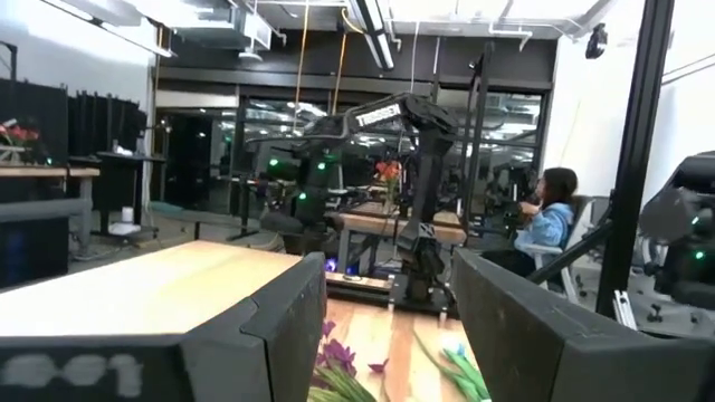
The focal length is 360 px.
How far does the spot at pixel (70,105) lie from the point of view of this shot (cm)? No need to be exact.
364cm

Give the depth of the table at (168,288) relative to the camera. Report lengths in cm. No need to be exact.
36cm

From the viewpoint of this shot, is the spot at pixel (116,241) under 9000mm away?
Yes

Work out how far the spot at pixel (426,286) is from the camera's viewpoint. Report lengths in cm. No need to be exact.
76cm

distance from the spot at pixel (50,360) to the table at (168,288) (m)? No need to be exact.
0.37m

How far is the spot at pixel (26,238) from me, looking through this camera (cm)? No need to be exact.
265cm

